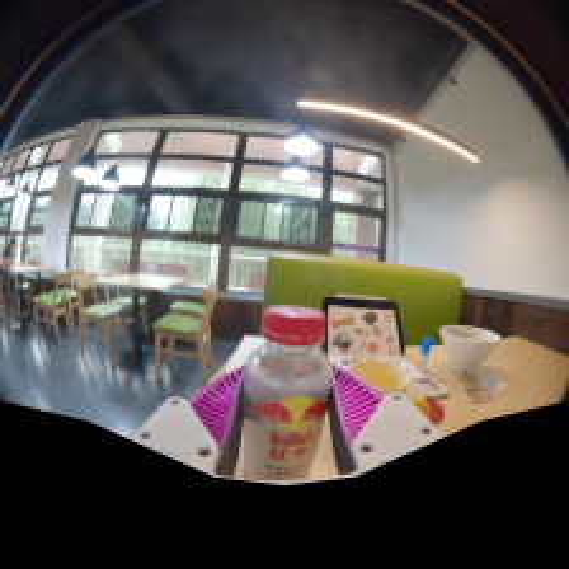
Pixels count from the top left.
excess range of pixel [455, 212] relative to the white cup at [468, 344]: 1.17 meters
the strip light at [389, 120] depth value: 0.89 meters
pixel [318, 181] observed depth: 3.00 meters
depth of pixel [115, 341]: 1.97 meters
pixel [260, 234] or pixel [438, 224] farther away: pixel [260, 234]
